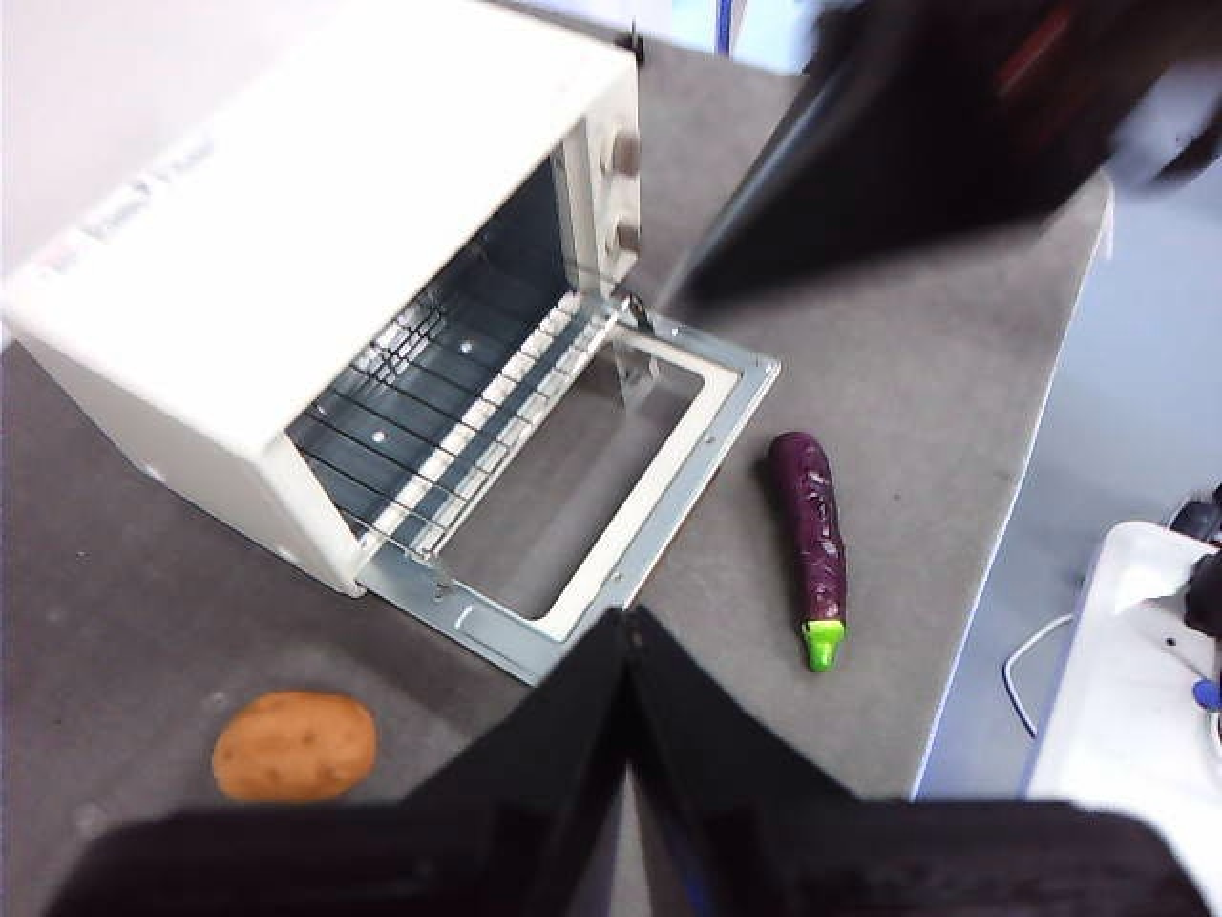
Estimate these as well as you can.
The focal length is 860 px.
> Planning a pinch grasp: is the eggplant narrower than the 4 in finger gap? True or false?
true
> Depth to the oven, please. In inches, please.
about 18.4 in
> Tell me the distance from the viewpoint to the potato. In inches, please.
about 19.6 in
